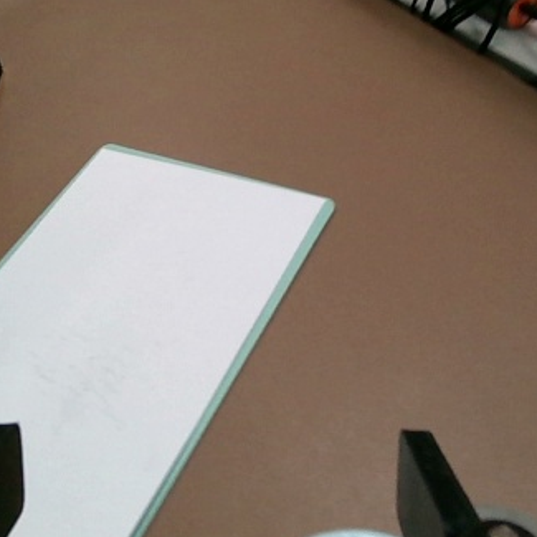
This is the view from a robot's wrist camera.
From fingertips to the clipboard at [106, 339], what's the distance? (Unit: cm) Answer: 26.2 cm
